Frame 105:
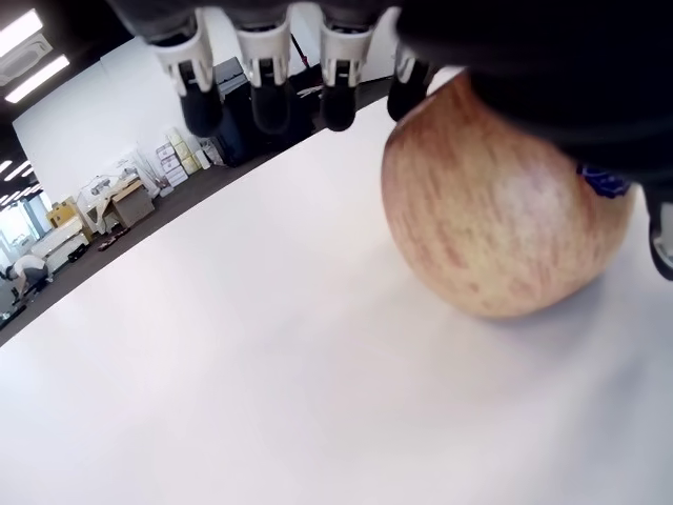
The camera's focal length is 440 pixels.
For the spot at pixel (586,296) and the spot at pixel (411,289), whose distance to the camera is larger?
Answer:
The spot at pixel (411,289)
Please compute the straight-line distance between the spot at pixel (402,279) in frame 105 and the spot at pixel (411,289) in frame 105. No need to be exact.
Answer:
1 cm
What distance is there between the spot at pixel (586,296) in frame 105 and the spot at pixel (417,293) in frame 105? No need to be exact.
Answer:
7 cm
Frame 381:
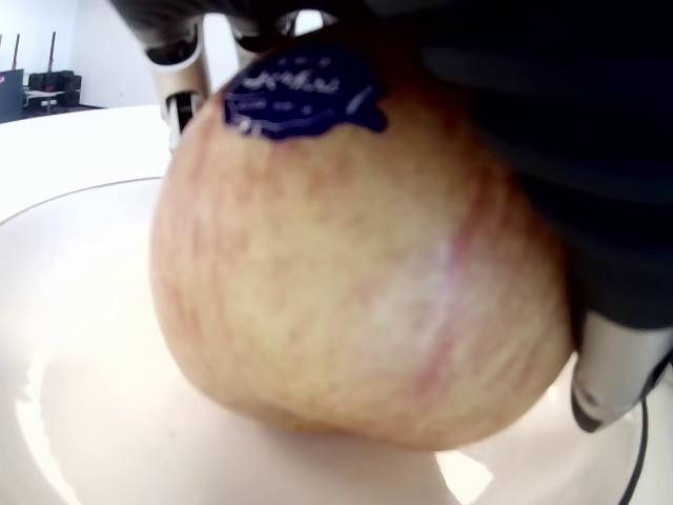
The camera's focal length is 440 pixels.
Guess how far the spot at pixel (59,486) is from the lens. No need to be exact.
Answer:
7 cm
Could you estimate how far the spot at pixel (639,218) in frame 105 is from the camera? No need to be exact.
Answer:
14 cm
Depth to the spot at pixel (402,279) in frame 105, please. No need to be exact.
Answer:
19 cm
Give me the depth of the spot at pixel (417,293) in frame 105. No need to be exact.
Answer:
17 cm
